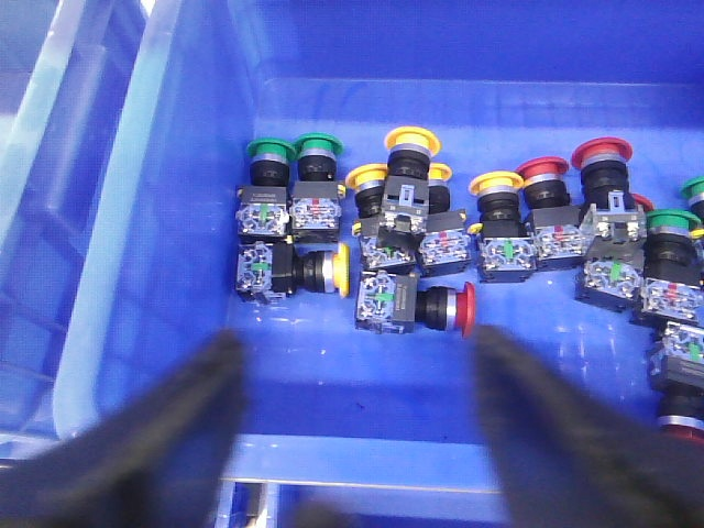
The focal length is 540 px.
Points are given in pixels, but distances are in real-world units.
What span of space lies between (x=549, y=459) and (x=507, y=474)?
1.6 cm

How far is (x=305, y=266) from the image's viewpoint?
0.360 metres

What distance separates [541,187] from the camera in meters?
0.382

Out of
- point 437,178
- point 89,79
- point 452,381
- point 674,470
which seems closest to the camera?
point 674,470

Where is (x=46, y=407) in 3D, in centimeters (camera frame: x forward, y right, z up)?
(28.3, -15.9, -8.7)

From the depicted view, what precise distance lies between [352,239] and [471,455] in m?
0.217

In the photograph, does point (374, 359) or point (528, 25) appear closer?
point (374, 359)

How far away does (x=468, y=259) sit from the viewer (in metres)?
0.363

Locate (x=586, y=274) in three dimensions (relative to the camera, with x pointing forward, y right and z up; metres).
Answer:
(0.358, 0.154, -0.023)

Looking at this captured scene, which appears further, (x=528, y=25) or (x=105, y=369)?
(x=528, y=25)

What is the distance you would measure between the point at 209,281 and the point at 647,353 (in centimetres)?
28.6

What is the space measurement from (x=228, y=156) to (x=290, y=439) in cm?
22.5

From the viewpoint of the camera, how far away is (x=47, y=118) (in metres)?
0.257

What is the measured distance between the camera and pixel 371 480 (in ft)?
0.618

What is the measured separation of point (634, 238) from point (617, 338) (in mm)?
73

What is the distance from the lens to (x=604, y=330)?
36.7 centimetres

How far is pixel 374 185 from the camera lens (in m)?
0.382

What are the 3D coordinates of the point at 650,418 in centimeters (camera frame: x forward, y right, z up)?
(33.8, 18.5, -11.1)

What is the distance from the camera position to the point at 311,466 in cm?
19.0

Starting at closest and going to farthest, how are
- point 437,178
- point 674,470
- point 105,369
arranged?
point 674,470
point 105,369
point 437,178

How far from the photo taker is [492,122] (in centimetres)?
43.8

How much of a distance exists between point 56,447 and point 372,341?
300mm

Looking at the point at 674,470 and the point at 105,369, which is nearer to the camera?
the point at 674,470
